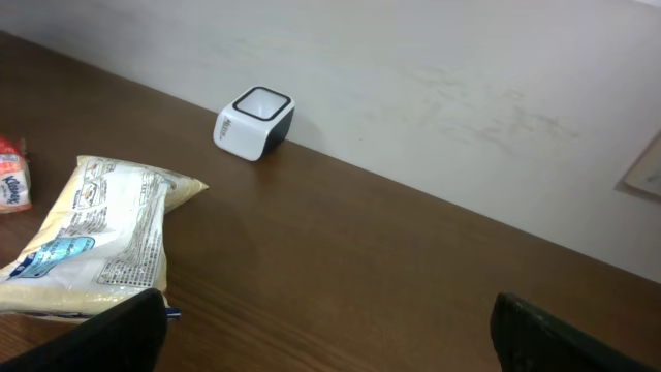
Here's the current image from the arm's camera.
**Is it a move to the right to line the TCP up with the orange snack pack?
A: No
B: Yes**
A

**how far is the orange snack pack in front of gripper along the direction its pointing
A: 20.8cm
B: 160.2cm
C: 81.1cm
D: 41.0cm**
A

